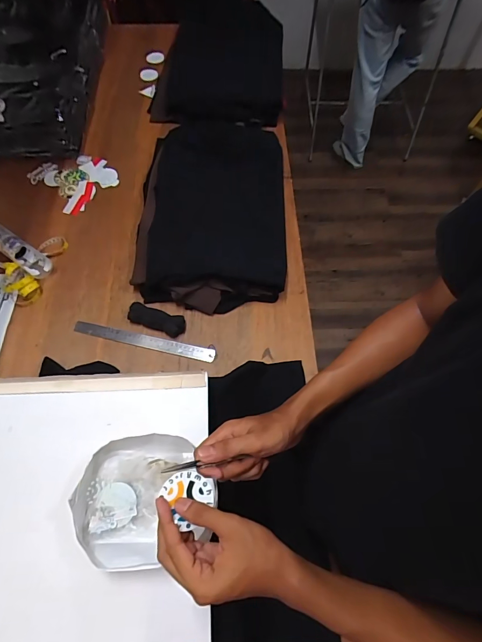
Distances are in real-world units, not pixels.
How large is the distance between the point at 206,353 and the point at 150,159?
0.593 m

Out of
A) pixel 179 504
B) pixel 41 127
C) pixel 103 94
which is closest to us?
pixel 179 504

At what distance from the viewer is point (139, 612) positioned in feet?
1.475

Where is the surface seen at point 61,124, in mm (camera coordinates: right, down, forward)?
(-453, -495, 934)

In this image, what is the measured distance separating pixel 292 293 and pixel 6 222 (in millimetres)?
749

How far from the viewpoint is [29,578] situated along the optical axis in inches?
18.55

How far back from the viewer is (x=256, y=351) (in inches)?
31.00

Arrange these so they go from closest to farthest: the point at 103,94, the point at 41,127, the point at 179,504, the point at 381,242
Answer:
the point at 179,504 → the point at 41,127 → the point at 103,94 → the point at 381,242

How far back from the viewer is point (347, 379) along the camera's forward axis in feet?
1.447

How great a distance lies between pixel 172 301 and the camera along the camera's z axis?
2.703 ft

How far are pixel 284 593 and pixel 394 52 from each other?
2412 mm

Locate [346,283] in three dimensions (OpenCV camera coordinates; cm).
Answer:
(56.3, -18.8, 180.3)

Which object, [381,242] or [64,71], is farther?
[381,242]

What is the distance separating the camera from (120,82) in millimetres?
1112

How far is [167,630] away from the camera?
1.439 feet

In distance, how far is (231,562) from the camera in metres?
0.316

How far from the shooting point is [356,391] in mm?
448

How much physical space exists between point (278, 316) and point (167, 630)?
59.9 cm

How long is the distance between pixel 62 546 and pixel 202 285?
0.525m

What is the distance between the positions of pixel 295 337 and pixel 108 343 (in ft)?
1.385

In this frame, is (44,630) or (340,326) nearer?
(44,630)

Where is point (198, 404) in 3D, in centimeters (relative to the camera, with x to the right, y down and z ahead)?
(-6.7, 14.0, 56.7)

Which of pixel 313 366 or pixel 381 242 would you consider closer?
pixel 313 366
